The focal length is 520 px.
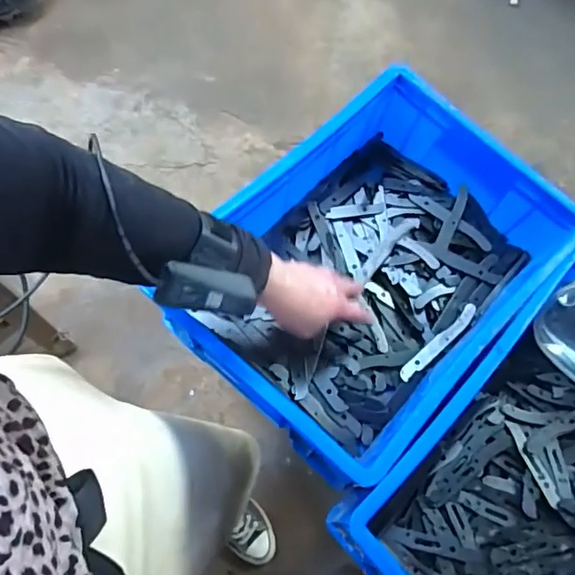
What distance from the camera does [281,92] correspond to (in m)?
1.67

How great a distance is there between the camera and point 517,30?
173.9 cm

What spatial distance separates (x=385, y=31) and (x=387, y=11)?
10.0 centimetres

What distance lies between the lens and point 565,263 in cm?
56.4

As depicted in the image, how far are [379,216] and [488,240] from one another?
14.3 cm

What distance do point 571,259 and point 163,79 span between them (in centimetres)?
142.4

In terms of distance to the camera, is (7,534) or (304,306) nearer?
(7,534)

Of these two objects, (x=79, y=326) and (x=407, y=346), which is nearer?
(x=407, y=346)

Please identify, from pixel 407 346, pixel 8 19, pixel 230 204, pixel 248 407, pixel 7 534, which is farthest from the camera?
pixel 8 19

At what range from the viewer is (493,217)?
0.67 metres

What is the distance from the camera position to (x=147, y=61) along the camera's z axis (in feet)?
5.48

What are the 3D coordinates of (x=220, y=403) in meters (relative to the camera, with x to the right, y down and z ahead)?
(-0.158, 0.278, 1.232)

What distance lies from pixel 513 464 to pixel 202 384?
32.40 inches

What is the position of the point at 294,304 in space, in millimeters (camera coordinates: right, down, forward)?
(7, 17, 471)

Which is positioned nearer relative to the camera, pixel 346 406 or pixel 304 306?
pixel 304 306

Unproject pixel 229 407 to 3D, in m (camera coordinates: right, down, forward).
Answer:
(-0.136, 0.286, 1.228)

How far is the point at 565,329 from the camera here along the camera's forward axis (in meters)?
0.58

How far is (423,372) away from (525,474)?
5.95 inches

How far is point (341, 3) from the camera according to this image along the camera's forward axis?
177.9 centimetres

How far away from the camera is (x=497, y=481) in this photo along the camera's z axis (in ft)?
1.79

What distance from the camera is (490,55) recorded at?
169.0 centimetres

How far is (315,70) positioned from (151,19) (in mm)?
559

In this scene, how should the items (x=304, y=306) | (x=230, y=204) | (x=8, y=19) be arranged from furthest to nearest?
(x=8, y=19) → (x=230, y=204) → (x=304, y=306)
